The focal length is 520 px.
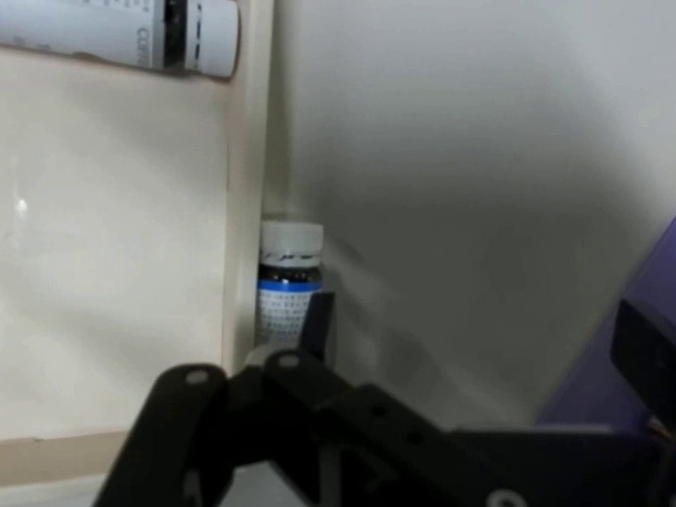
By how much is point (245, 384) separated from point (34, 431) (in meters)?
0.099

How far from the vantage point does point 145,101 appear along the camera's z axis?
0.167 metres

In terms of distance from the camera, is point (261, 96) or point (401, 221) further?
point (401, 221)

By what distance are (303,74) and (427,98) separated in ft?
0.160

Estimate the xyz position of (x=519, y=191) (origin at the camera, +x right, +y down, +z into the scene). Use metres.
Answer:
(0.078, -0.027, 0.217)

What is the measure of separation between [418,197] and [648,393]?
0.347ft

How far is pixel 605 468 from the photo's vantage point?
0.083m

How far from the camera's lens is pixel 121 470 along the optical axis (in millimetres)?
85

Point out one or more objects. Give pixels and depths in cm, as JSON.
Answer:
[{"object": "blue-banded bottle", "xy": [282, 299], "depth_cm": 17.1}]

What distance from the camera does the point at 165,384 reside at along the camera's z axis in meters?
0.108

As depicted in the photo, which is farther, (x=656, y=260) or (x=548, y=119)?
(x=656, y=260)

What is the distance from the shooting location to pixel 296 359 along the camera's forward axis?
4.60 inches

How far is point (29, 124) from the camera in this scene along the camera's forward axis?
0.160 m

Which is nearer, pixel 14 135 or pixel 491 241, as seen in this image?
pixel 14 135

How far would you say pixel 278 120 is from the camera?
18.3cm

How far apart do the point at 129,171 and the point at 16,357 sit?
6.7 cm

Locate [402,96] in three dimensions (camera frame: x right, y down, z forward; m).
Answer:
(0.025, -0.059, 0.195)

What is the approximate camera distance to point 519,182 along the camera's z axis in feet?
0.709
